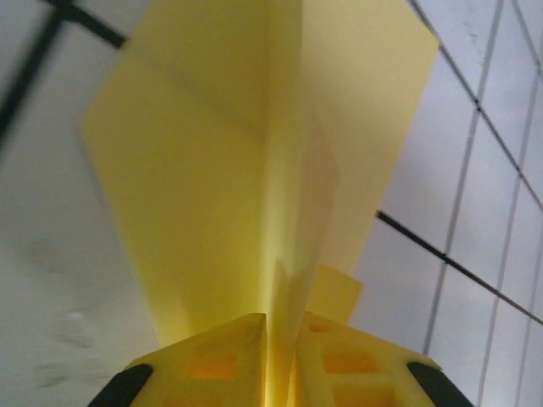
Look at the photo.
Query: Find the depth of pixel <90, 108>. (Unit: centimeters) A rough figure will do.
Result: 7 centimeters.
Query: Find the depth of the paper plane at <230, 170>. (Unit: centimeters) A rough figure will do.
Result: 10 centimeters.
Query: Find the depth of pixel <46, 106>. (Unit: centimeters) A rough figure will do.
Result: 7 centimeters.
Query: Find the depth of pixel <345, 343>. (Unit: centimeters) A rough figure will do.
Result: 7 centimeters.
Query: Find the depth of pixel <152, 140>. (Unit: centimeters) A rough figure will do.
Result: 8 centimeters.
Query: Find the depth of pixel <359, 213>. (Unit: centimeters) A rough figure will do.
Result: 14 centimeters.
